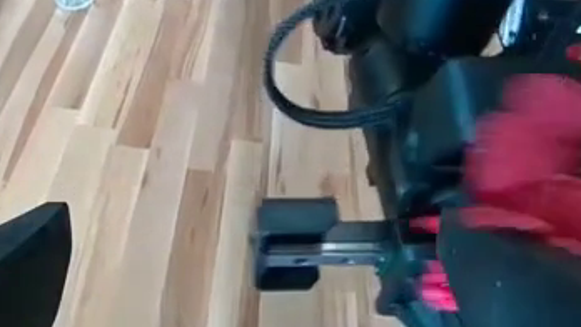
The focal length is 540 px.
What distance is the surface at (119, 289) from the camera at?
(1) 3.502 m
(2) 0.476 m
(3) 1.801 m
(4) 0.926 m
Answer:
2
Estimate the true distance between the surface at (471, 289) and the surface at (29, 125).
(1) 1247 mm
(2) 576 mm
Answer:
2
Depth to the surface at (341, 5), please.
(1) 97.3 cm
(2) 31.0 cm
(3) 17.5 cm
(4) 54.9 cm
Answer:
2
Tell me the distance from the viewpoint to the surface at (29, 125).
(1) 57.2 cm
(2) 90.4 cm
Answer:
1
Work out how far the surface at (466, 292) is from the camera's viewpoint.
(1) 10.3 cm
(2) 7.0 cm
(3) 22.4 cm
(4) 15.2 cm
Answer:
1
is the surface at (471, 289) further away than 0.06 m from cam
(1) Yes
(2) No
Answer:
1
